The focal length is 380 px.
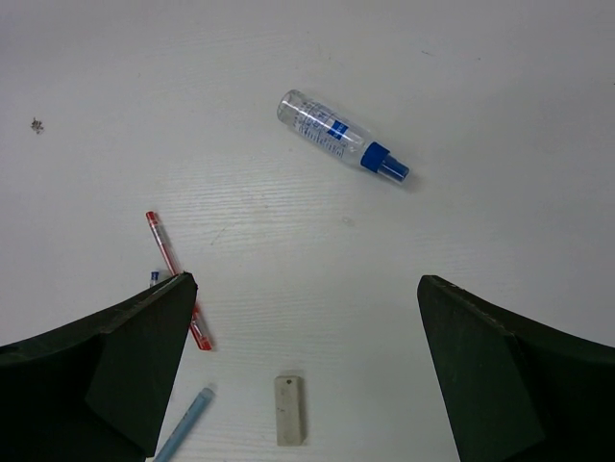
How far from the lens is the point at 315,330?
12.91 inches

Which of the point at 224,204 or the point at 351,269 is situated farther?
the point at 224,204

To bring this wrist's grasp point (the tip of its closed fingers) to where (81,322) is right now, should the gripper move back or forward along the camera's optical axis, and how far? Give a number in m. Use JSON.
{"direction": "back", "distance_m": 0.054}

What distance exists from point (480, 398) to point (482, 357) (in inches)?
0.43

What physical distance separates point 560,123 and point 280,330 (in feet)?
0.961

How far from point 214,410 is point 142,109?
313 millimetres

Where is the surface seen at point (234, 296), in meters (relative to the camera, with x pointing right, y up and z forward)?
(-0.064, -0.062, 0.349)

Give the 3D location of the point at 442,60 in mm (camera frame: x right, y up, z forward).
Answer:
(125, 153, 339)

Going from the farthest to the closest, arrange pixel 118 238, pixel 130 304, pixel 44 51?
pixel 44 51 → pixel 118 238 → pixel 130 304

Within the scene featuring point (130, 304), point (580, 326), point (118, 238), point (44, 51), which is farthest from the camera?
point (44, 51)

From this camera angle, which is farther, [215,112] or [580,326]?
[215,112]

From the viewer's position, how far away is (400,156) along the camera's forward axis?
13.17 inches

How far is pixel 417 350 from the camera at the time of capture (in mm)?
307

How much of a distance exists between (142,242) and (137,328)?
30.2cm

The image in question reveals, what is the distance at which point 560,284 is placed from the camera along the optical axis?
290mm

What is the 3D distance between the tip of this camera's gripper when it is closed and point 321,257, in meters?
0.188

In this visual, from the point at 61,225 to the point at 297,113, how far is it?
285 mm

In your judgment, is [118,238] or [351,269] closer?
[351,269]

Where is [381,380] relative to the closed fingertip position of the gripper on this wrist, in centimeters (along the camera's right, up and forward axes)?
(6.3, -10.3, 16.0)

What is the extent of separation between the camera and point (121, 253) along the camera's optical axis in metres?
0.384

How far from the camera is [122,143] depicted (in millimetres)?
404

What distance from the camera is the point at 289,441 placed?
31.0 cm

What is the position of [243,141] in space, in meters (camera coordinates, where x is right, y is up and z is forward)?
(-0.059, 0.086, 0.371)

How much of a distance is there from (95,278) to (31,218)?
0.114 metres

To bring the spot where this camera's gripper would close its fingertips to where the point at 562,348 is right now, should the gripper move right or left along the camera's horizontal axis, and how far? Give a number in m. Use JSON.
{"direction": "right", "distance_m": 0.049}

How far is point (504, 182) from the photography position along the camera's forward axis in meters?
0.311

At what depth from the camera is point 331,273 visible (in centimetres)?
33.2
